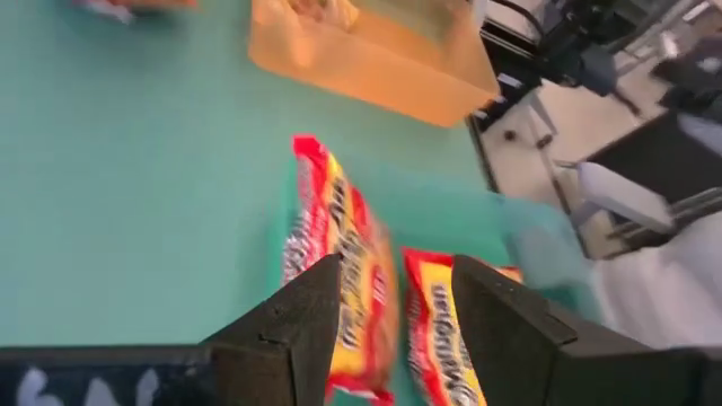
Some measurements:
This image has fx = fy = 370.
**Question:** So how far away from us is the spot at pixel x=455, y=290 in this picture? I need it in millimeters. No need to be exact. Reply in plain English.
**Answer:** That's 101 mm.

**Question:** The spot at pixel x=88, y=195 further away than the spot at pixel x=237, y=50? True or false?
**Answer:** False.

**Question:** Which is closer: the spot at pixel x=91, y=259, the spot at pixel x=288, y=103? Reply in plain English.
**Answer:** The spot at pixel x=91, y=259, by the look of it.

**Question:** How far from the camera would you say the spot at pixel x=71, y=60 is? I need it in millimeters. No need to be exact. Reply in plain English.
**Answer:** It's 246 mm away.

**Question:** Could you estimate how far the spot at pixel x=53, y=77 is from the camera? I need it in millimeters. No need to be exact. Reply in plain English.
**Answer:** About 235 mm from the camera.

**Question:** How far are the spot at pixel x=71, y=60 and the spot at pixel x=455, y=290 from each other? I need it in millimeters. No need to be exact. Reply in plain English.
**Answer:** Best guess: 294 mm.

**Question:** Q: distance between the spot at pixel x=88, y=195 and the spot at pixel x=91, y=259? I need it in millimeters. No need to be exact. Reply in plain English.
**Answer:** It comes to 40 mm.

